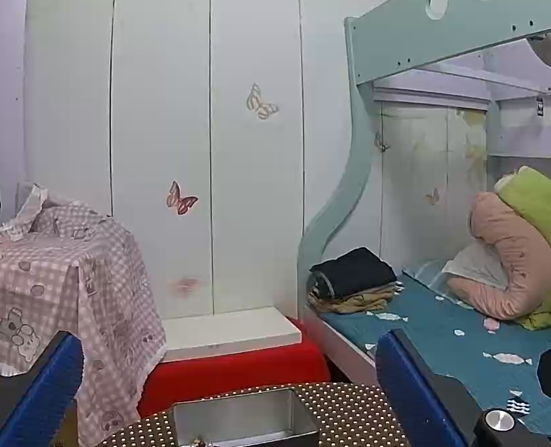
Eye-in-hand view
the depth at pixel <529, 274>, in feet? Return JSON. -> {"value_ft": 4.4}
the depth at pixel <430, 298>, in feet? Return JSON. -> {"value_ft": 5.6}
the depth at pixel <93, 301>, in feet? Return JSON. -> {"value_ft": 2.9}
the depth at pixel <289, 371>, in feet? Return JSON. -> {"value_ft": 4.9}
the depth at pixel <311, 341>, in feet? Return JSON. -> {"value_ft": 5.1}
the depth at pixel <357, 63>, in feet? Return JSON. -> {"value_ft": 5.7}
How far away does pixel <315, 111> sit from the point where this was shot, in feet? Return JSON. -> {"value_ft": 5.8}
